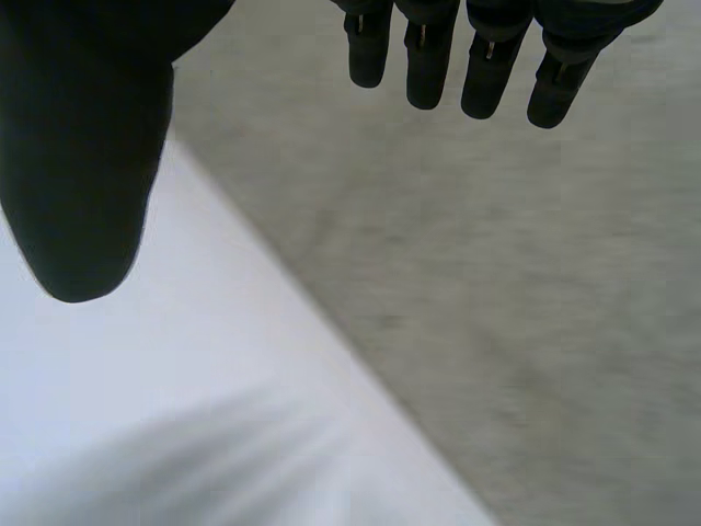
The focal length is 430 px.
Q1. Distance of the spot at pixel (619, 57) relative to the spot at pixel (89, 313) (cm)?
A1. Roughly 66.4 cm.

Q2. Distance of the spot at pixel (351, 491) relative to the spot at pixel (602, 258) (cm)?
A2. Roughly 41.4 cm.

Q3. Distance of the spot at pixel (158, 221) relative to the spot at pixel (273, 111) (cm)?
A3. Roughly 34.2 cm.

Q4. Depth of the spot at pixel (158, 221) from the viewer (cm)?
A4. Roughly 48.8 cm.

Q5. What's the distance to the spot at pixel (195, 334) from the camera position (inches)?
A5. Roughly 14.9 in.

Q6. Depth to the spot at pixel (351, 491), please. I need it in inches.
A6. Roughly 14.7 in.

